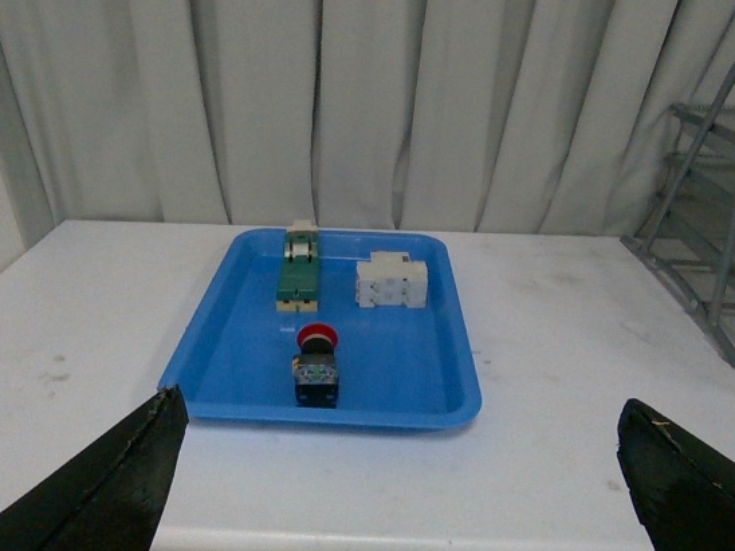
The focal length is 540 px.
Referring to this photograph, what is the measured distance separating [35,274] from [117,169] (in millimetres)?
174

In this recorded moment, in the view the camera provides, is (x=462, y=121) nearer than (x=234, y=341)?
No

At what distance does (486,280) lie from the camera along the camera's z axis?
2.179 feet

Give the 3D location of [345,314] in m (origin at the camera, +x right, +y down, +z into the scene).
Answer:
(-0.024, 0.043, 0.585)

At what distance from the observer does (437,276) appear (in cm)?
61.3

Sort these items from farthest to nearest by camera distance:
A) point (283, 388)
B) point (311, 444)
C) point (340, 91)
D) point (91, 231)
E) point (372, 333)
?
point (91, 231) > point (340, 91) > point (372, 333) > point (283, 388) > point (311, 444)

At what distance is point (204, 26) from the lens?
609 millimetres

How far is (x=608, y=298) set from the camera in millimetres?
637

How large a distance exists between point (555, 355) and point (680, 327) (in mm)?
162

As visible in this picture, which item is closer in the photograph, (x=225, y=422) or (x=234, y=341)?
(x=225, y=422)

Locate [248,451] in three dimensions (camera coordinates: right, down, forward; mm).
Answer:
(-94, 139, 416)

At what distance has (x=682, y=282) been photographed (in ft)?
2.117

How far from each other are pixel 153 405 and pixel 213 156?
0.660 metres

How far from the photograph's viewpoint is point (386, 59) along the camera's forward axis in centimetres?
62.3

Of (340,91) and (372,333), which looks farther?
(340,91)

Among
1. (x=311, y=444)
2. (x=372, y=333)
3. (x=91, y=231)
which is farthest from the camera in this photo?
(x=91, y=231)

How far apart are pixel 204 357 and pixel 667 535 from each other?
45.3 cm

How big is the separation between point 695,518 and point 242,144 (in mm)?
669

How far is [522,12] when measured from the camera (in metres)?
0.616

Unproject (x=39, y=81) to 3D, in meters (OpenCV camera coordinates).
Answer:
(-0.404, -0.240, 0.639)

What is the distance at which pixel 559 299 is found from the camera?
24.92 inches

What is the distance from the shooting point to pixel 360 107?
663 mm

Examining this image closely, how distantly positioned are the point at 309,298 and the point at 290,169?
211 mm
